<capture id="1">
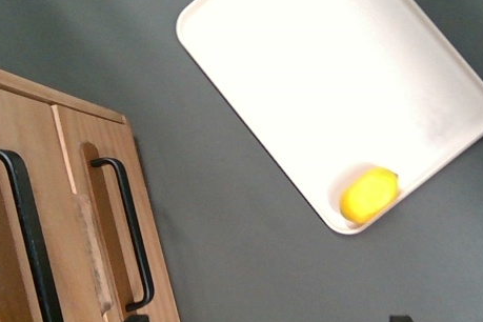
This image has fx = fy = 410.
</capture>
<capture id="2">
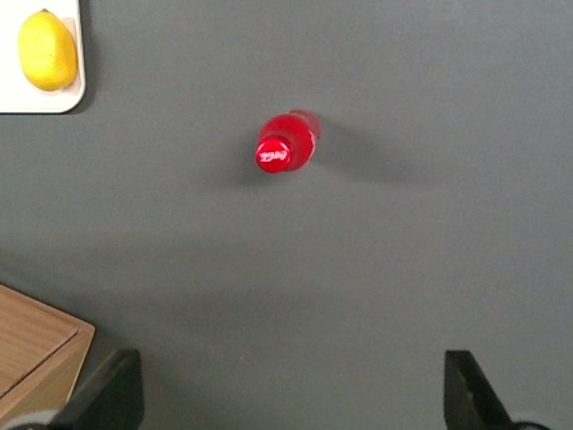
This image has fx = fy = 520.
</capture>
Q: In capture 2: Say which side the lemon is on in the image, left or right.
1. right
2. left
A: 2
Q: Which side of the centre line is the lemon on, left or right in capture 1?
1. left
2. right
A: 2
